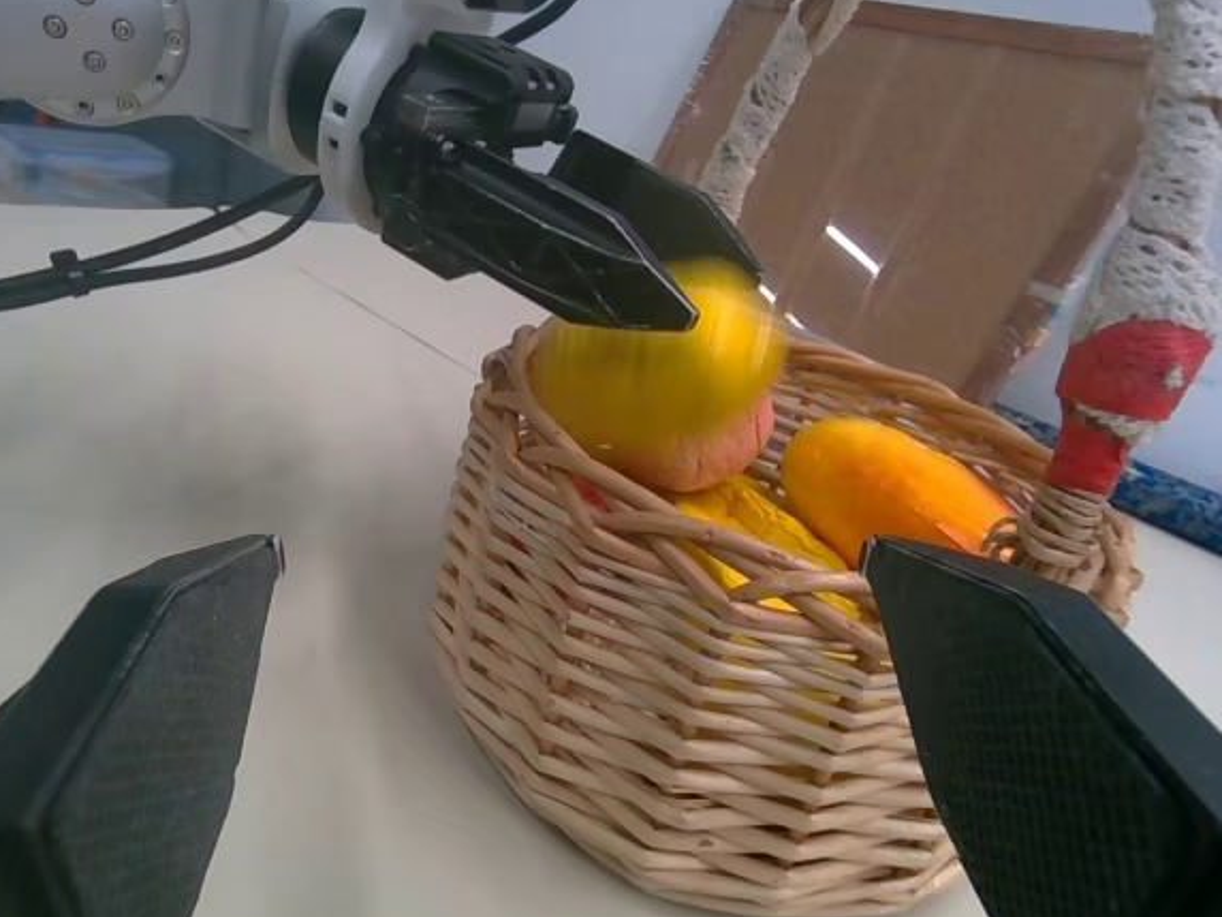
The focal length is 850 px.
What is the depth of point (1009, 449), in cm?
29.5
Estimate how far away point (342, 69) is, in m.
0.214
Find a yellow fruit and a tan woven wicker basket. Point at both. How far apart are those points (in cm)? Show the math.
Yellow fruit: pixel (859, 477), depth ≈ 28.5 cm
Tan woven wicker basket: pixel (716, 740), depth ≈ 18.0 cm
Gap across the image ≈ 9.3 cm
Depth gap = 28.5 - 18.0 = 10.5 cm
Distance = √(gap across the image² + depth gap²) = √(9.3² + 10.5²) = 14.0 cm
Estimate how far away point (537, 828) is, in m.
0.224
